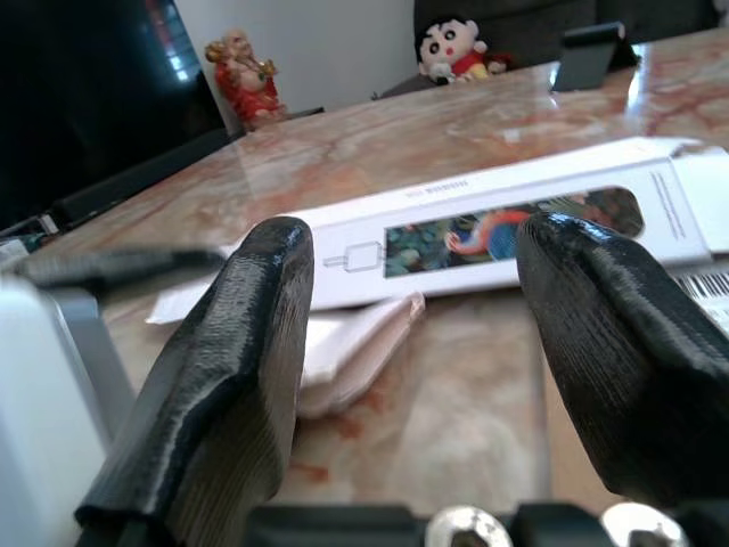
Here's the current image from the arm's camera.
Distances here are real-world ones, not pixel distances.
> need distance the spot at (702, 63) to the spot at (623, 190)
0.471 m
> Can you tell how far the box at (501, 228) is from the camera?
0.230 m
